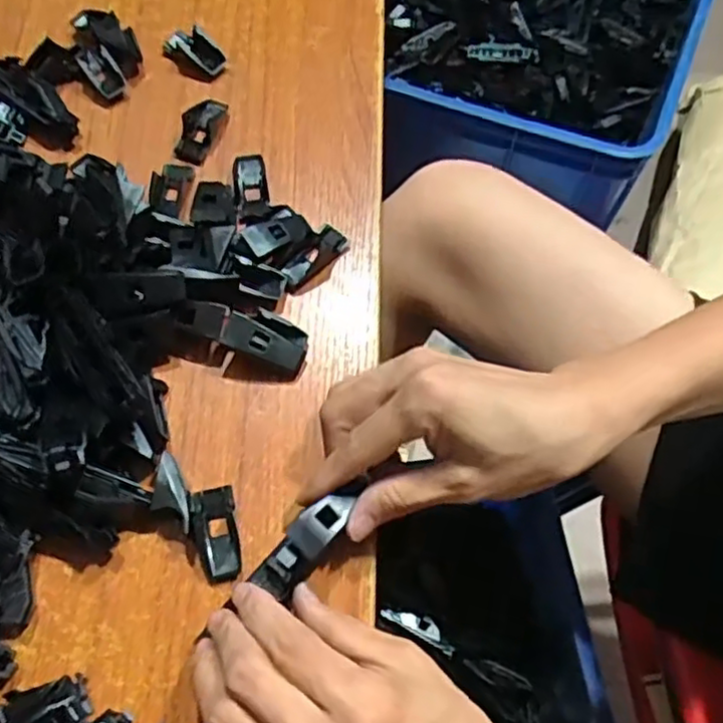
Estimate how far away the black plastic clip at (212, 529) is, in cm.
31.7
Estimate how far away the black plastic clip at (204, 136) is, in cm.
39.8
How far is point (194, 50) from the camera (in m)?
0.409
